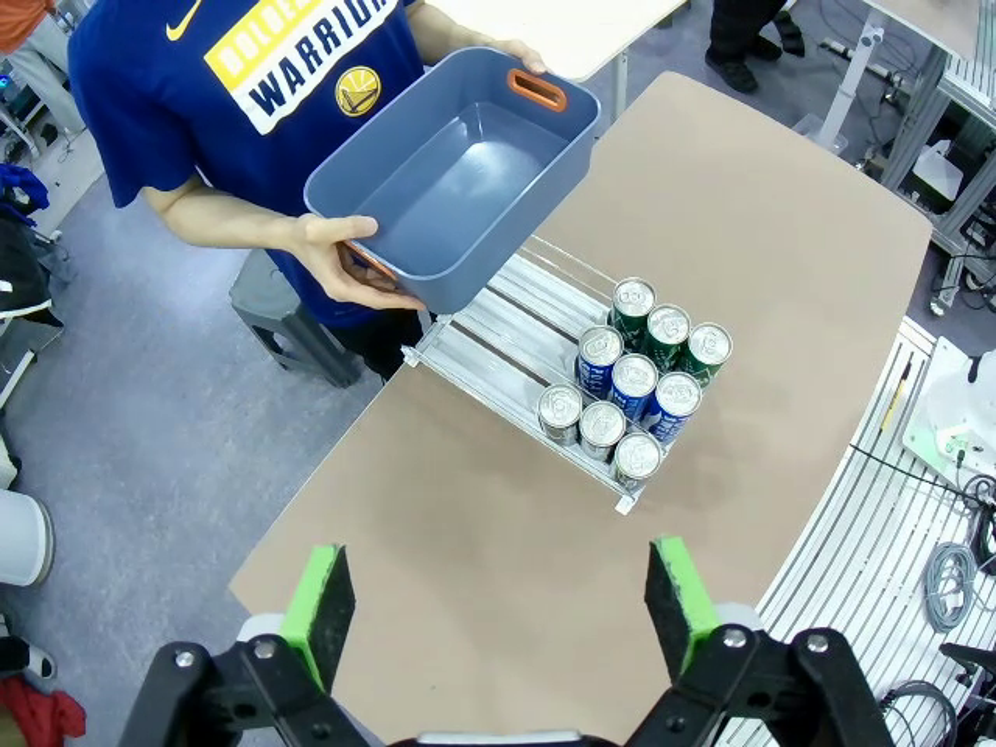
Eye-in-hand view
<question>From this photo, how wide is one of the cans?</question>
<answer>around 0.045 m</answer>
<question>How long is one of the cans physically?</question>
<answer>around 0.069 m</answer>
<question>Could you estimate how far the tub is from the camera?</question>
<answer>around 0.623 m</answer>
